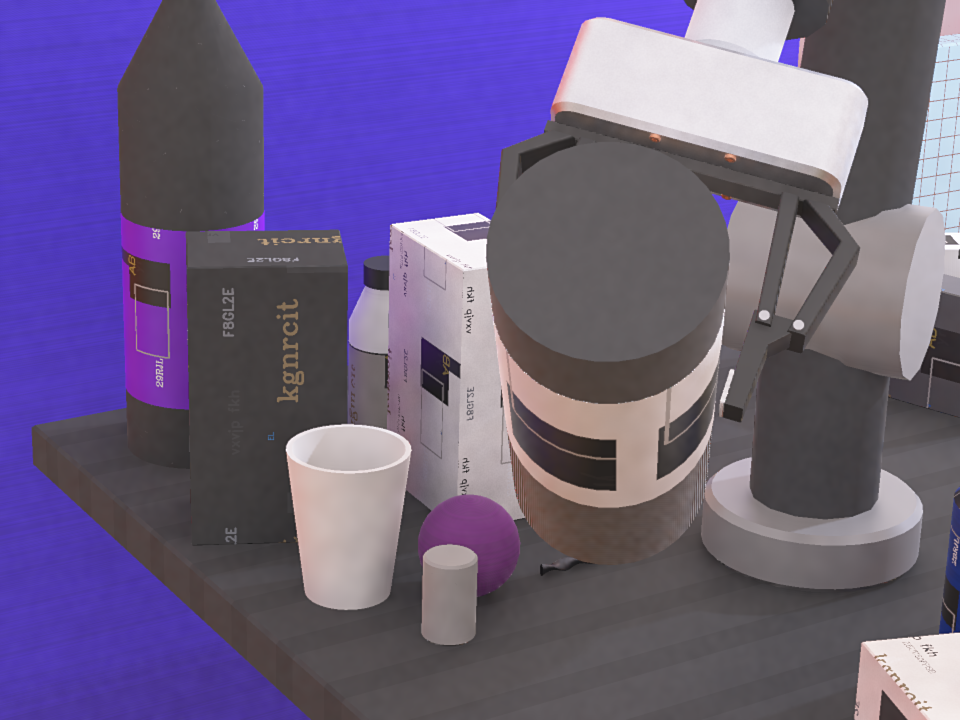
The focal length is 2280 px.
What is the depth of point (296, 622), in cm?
123.1
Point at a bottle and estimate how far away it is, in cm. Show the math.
Position in the image: (608, 345)
Edge pixels: (497, 353), (719, 353)
Apparent span = 719 - 497 = 222 px
Physical span: about 8.4 cm
Depth = focal length * physical span / apparent span = 2280 * 8.4 / 222 = 86.3 cm
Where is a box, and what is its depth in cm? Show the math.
Position in the image: (260, 372)
Edge pixels: (266, 231), (270, 542)
Apparent span = sqrt((270 - 266)^2 + (542 - 231)^2) = 311 px
Physical span: about 18.0 cm
Depth = focal length * physical span / apparent span = 2280 * 18.0 / 311 = 132.0 cm
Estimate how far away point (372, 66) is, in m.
1.677
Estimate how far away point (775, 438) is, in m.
1.287
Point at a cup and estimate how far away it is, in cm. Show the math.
Position in the image: (348, 511)
Edge pixels: (348, 425), (348, 609)
Apparent span = 609 - 425 = 184 px
Physical span: about 10.3 cm
Depth = focal length * physical span / apparent span = 2280 * 10.3 / 184 = 127.6 cm
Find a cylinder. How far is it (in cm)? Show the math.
Position in the image: (449, 595)
Edge pixels: (447, 645), (450, 545)
Apparent span = sqrt((450 - 447)^2 + (645 - 545)^2) = 100 px
Physical span: about 5.3 cm
Depth = focal length * physical span / apparent span = 2280 * 5.3 / 100 = 120.8 cm
